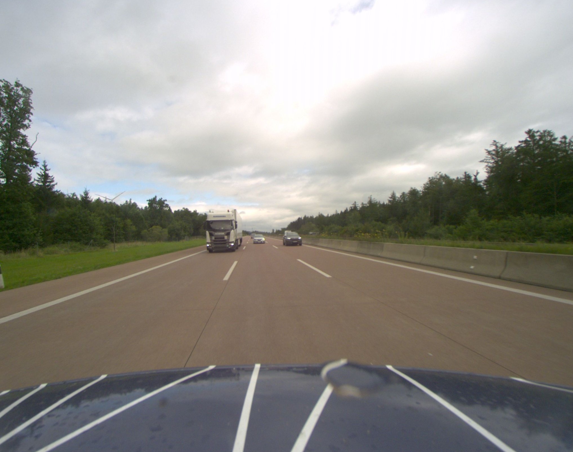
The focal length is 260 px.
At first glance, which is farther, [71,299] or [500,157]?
[500,157]

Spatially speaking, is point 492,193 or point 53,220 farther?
point 492,193

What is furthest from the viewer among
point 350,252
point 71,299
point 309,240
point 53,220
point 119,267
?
point 53,220

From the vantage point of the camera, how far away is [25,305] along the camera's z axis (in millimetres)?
5808

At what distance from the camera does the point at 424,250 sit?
11637 mm

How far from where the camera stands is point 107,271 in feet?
38.2

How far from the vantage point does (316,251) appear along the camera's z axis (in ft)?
70.8

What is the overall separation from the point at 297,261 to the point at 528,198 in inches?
2897

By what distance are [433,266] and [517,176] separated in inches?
3438

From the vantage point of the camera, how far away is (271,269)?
11627 mm

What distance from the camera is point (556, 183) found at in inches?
2587

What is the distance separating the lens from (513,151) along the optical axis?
77.2 metres

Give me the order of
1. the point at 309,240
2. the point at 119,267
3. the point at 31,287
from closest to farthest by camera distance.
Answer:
the point at 31,287 < the point at 119,267 < the point at 309,240

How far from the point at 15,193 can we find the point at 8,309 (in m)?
42.9

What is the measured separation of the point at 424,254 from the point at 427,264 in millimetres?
577

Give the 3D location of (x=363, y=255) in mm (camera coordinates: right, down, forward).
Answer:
(4781, 1937, 17302)

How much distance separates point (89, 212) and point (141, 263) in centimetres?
4093

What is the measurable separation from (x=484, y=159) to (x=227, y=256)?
92.1 metres

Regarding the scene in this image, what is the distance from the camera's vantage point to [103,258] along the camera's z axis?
23768 mm

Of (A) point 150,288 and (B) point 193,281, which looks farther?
(B) point 193,281

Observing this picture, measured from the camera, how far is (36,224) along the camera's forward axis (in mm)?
36819

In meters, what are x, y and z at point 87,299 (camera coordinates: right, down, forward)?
(-5.53, 2.03, 6.37)

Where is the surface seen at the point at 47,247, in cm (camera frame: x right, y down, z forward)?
(-3515, 305, 3355)
